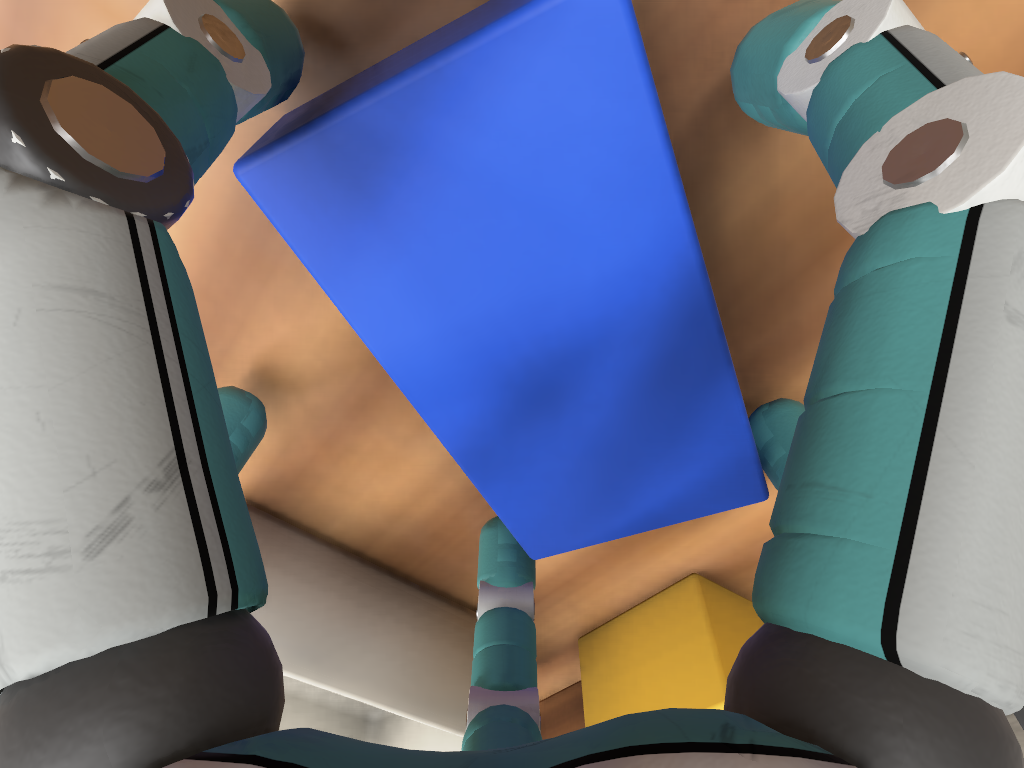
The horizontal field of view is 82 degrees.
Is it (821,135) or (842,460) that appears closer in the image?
(842,460)

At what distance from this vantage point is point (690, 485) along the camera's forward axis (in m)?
0.152

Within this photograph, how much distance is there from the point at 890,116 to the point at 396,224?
7.5cm

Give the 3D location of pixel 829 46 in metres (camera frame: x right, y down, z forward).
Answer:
(0.042, -0.044, 0.076)

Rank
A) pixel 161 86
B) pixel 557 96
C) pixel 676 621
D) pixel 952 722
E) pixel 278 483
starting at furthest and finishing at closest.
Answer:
pixel 676 621 → pixel 278 483 → pixel 557 96 → pixel 161 86 → pixel 952 722

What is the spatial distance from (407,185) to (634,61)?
41 millimetres

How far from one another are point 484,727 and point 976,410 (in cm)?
12.6

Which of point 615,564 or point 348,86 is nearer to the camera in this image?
point 348,86

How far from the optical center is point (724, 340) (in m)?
0.123

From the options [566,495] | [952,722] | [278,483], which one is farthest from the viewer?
[278,483]

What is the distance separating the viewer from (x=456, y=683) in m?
0.220

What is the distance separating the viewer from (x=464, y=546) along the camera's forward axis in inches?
8.69

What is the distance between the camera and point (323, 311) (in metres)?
0.153

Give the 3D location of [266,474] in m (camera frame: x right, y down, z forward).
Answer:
(-0.082, 0.030, 0.195)

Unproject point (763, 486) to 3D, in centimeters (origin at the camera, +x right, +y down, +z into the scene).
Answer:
(6.5, 2.7, 15.2)

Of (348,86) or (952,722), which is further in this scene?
(348,86)

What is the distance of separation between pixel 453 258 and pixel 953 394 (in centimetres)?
8.3

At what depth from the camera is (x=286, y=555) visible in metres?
0.200

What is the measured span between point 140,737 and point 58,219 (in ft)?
0.128

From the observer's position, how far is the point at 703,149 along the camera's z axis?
0.413ft

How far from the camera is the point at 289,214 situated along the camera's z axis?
104 millimetres

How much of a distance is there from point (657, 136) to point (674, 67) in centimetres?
3.1

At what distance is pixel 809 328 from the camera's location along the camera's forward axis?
156 mm
